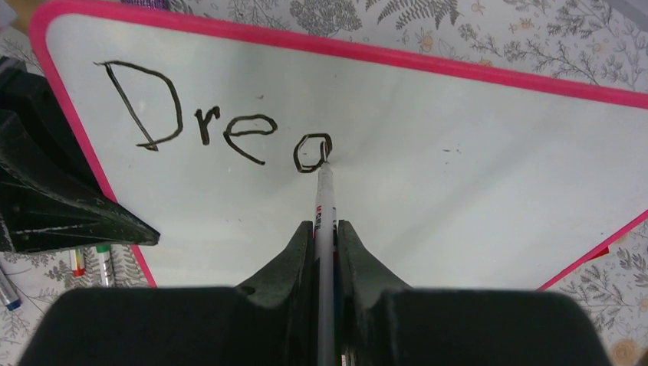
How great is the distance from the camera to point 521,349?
0.03 meters

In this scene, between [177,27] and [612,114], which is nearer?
[177,27]

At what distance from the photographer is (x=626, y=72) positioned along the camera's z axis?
39.2 centimetres

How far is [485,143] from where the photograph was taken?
0.17 metres

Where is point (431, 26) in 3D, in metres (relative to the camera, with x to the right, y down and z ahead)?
(0.117, -0.171, 0.361)

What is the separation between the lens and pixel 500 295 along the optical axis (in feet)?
0.11

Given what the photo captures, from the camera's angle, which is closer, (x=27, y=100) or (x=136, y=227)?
(x=27, y=100)

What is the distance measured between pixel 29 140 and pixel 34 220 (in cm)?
6.2

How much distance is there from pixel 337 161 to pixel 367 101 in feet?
0.13

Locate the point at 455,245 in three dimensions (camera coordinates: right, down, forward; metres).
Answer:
(0.096, 0.046, 0.240)

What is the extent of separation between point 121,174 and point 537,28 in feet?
1.45

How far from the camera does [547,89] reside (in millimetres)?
148

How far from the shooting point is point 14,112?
0.16 metres

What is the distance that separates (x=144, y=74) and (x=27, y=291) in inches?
12.65

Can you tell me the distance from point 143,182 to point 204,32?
0.359ft

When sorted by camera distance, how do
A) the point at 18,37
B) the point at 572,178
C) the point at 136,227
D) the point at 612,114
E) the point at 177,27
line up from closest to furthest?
the point at 177,27, the point at 612,114, the point at 572,178, the point at 136,227, the point at 18,37

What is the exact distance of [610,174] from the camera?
185 mm

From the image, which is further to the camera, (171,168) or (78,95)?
(171,168)

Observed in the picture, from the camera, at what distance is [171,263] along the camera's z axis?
271 mm

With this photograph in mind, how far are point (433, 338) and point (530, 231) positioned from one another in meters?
0.24

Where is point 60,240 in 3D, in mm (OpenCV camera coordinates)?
(-172, 37, 216)

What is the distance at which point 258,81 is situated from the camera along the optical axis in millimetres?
150

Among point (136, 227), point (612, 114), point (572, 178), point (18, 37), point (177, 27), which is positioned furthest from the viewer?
point (18, 37)
